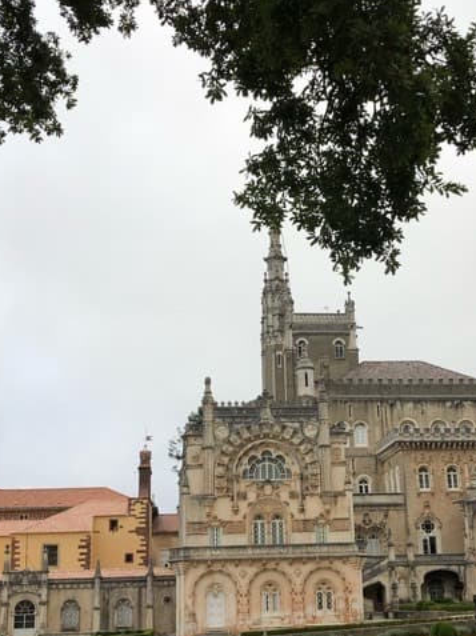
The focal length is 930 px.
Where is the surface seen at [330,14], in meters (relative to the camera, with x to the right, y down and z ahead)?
(0.80, -2.65, 8.06)

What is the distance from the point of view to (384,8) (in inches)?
322

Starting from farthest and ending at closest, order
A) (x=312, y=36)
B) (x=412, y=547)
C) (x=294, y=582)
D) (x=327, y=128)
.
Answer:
(x=412, y=547) > (x=294, y=582) > (x=327, y=128) > (x=312, y=36)

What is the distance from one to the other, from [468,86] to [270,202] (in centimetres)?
257

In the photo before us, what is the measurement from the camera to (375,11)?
820 cm

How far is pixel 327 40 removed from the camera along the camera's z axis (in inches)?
332

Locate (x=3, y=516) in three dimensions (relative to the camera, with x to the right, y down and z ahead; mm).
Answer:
(-15028, 12768, 60670)

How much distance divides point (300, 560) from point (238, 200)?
132 feet

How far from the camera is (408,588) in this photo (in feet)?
177

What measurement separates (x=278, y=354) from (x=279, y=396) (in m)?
3.36

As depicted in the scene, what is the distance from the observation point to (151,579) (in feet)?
162

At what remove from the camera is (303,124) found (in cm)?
1008

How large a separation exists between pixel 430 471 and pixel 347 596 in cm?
1348

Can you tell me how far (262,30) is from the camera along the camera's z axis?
8847 millimetres

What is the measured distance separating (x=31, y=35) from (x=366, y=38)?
568 cm

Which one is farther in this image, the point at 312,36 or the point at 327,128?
the point at 327,128

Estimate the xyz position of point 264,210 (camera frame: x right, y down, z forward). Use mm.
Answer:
(303, -1209, 10414)

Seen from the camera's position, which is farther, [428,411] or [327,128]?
[428,411]

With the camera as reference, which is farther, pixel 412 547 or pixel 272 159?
pixel 412 547

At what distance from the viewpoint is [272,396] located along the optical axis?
226 ft

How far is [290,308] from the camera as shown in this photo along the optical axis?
72.0 meters

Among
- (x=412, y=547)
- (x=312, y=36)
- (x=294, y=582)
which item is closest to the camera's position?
(x=312, y=36)

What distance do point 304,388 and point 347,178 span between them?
55.4 metres
